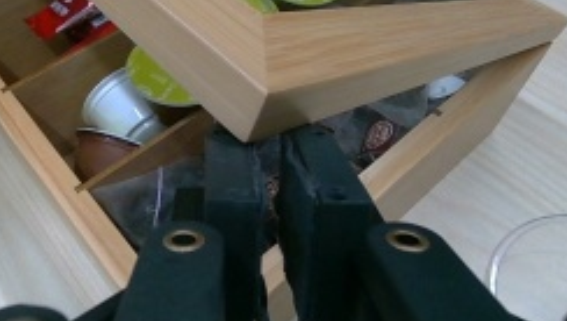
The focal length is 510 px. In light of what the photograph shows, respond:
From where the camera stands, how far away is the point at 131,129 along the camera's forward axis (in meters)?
0.247

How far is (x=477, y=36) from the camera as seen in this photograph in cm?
18.7

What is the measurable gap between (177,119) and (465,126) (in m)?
0.130

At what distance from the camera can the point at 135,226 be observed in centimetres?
20.3

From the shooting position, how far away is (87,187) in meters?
0.194

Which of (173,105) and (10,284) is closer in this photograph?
(173,105)

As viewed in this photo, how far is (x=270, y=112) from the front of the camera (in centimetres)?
9.2

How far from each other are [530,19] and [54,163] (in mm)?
213

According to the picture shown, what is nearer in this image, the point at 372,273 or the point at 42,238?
the point at 372,273

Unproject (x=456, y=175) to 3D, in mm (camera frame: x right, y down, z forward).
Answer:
(98, 8, 304)

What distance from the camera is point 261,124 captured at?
0.304 feet

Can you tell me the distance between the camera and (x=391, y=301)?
2.60 inches

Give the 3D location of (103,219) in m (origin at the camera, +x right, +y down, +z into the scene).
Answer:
(-0.069, 0.023, 0.188)

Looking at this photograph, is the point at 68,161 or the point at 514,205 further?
the point at 514,205

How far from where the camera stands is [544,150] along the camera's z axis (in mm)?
320

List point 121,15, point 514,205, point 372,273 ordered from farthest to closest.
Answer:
1. point 514,205
2. point 121,15
3. point 372,273

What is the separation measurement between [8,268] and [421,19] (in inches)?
9.00

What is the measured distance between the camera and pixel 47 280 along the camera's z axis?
9.78 inches

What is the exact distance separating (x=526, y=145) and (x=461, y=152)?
58 mm

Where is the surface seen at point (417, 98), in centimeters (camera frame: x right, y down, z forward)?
(6.1, -2.9, 24.2)

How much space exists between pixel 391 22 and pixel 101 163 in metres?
0.143

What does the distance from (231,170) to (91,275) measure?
7.80 inches

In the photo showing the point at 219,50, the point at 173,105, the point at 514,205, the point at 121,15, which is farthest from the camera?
the point at 514,205
